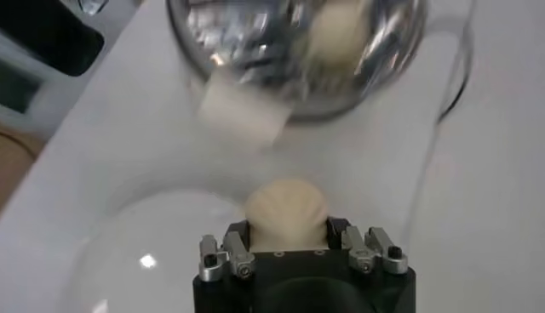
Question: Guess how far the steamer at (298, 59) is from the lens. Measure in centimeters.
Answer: Looks like 35.2 cm.

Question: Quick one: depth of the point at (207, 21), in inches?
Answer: Approximately 12.9 in.

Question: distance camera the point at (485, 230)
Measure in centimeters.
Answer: Looks like 60.0 cm.

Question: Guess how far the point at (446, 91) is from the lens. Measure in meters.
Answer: Maybe 0.613 m.

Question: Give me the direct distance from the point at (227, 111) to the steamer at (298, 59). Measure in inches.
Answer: Roughly 5.3 in.

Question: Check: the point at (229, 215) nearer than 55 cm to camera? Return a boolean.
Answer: true

